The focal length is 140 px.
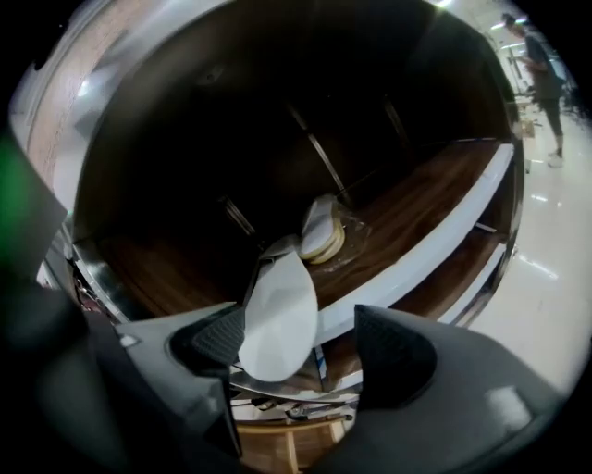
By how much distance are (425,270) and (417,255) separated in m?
0.019

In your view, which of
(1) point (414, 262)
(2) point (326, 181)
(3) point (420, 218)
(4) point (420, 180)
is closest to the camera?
(1) point (414, 262)

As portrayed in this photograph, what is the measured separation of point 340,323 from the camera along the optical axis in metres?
0.122

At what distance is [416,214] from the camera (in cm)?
15.9

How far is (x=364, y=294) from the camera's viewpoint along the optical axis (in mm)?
125

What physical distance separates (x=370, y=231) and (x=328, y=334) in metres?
0.149

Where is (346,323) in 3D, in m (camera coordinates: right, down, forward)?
(0.049, 0.087, 0.122)

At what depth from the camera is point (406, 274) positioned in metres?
0.118

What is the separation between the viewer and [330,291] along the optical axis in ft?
0.515

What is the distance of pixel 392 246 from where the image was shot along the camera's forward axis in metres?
0.149

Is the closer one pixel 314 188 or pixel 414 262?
pixel 414 262

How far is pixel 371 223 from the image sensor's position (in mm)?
208

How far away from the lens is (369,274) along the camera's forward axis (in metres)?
0.142

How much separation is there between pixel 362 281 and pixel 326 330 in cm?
6.3

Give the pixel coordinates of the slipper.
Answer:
(277,318)

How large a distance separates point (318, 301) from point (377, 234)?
0.121 m

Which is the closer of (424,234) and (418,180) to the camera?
(424,234)

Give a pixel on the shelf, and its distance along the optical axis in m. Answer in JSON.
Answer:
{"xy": [407, 222], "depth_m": 0.160}

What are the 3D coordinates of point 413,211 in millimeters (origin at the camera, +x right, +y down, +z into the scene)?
(167, -36, 167)
